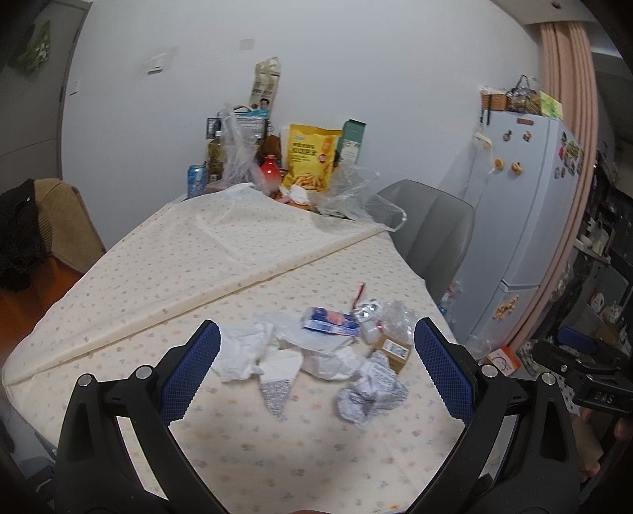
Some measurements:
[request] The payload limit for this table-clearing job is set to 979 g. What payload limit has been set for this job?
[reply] 979 g
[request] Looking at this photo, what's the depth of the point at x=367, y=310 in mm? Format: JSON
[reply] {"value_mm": 328}
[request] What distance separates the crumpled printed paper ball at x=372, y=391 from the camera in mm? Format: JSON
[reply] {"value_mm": 208}
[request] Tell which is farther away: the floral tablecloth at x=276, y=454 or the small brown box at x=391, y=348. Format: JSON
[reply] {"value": "small brown box"}
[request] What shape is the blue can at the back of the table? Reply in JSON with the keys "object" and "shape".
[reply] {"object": "blue can", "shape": "cylindrical"}
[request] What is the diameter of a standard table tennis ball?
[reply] A standard table tennis ball is 40 mm in diameter.
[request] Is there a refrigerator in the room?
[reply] Yes, a refrigerator stands on the right side of the room.
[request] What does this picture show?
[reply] It shows a cloth-covered table with crumpled paper, plastic and small packages on it, seen between two dark gripper jaws in a home interior.
